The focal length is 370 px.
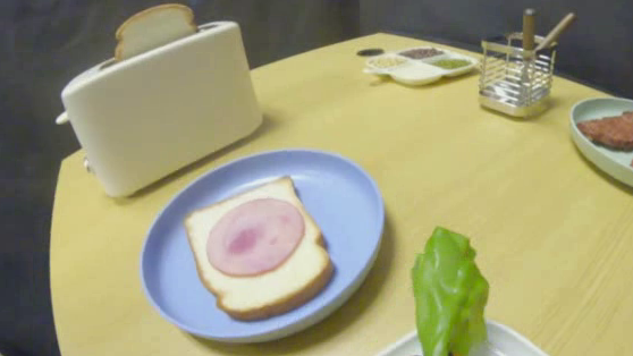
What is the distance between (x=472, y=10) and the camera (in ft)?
2.23

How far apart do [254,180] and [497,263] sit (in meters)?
0.24

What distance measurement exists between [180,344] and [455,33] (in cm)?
82.0

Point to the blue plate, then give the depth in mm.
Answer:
(342,213), 303 mm

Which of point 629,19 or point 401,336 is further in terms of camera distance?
point 629,19

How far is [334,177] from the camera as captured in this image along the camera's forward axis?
13.26 inches

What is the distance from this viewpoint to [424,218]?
0.985ft

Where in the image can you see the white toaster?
(162, 106)

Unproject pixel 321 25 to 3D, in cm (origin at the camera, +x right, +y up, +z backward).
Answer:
(-1.8, 48.8, -97.4)

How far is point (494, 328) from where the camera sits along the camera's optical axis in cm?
19.3

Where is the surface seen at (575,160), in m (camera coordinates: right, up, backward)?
(0.266, 0.029, -0.321)

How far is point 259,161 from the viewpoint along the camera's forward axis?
14.50 inches

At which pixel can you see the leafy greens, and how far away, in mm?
(450, 297), 134 mm

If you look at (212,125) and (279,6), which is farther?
(279,6)

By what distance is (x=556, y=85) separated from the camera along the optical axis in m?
0.48

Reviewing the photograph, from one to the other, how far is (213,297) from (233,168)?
0.498ft

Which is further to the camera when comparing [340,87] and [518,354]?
[340,87]

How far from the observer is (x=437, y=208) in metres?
0.31

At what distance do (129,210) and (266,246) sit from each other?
0.23 m

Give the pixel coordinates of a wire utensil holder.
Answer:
(515, 81)

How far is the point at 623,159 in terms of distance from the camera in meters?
0.30
